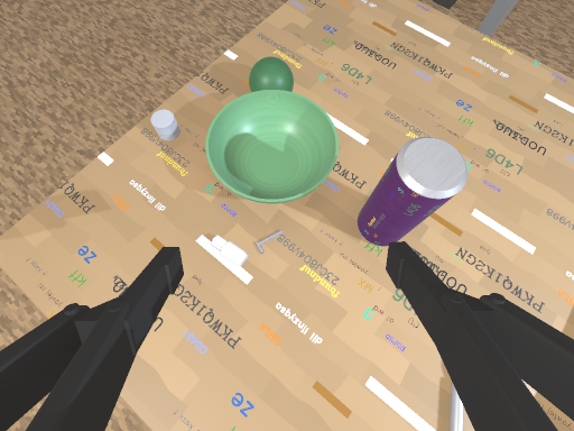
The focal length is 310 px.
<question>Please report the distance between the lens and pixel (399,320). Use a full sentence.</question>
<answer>The distance between the camera and pixel (399,320) comes out to 31 centimetres.</answer>
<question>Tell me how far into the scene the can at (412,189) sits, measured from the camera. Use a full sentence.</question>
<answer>The camera depth at the can at (412,189) is 22 centimetres.</answer>
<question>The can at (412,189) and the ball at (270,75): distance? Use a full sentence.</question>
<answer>The 3D distance between the can at (412,189) and the ball at (270,75) comes to 23 centimetres.</answer>
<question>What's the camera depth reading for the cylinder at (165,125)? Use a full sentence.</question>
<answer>The cylinder at (165,125) has a depth from the camera of 36 centimetres.</answer>
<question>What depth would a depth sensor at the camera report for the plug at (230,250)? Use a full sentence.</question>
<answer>The plug at (230,250) is at a depth of 32 centimetres.</answer>
